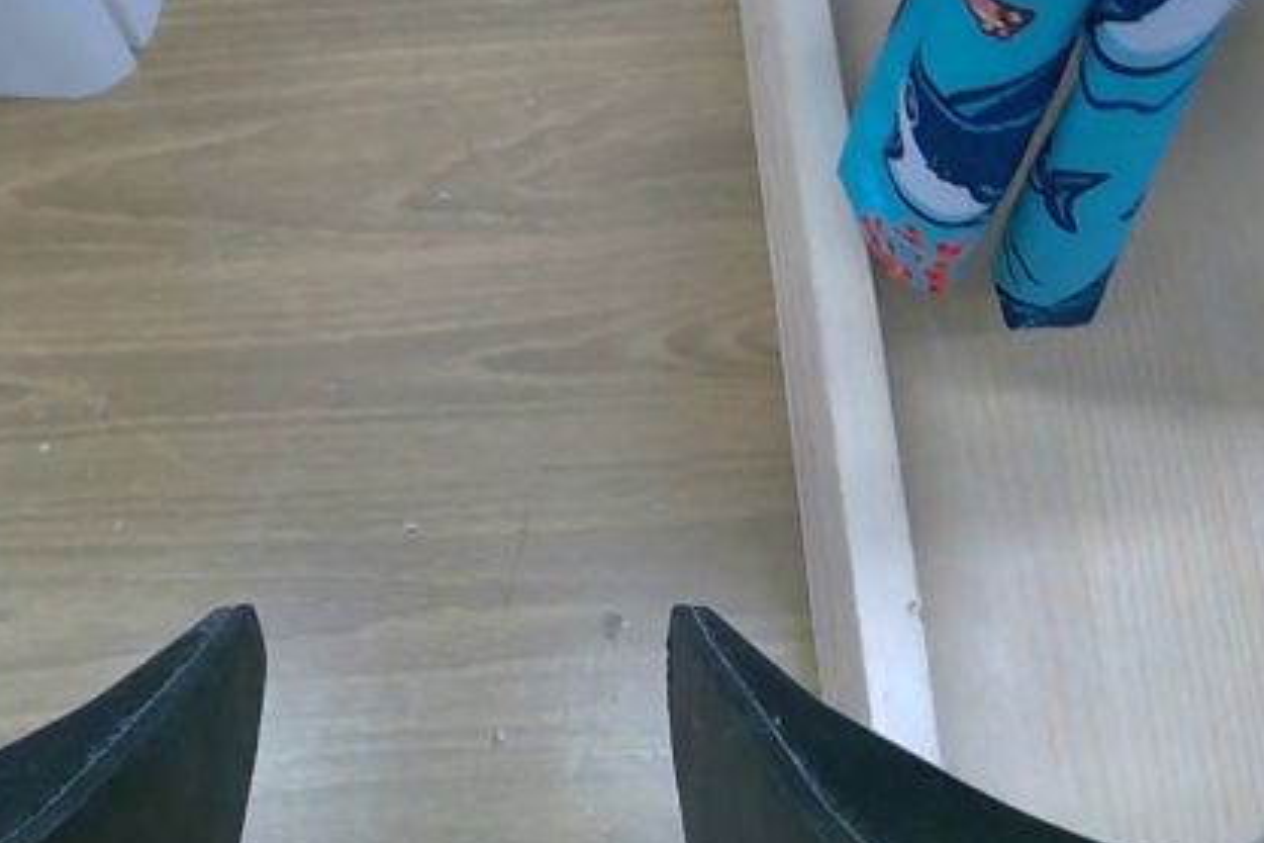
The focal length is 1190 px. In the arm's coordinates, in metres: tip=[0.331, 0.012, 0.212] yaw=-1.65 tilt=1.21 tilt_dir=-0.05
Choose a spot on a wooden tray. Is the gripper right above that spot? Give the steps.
Wooden tray: pixel (1144, 565)
Where the gripper would land: (534, 783)
Error right in the image ≈ 0.177 m
Error up in the image ≈ 0.058 m
Image right, in the arm's axes = (cos(yaw), sin(yaw)) = (cos(-1.65), sin(-1.65)) = (-0.079, -0.997)
Image up, in the arm's axes = (-sin(yaw), cos(yaw)) = (0.997, -0.079)
Move = error right × image right + error up × image up = 0.177 × (-0.079, -0.997) + 0.058 × (0.997, -0.079) = (0.044, -0.181) m
New position = tip + move = (0.331, 0.012) + (0.044, -0.181) = (0.375, -0.169) m
Distance to move = √(0.044² + (-0.181)²) = 0.186 m
Lined up (within 0.02 m)? 0.186 ≥ 0.02, so no
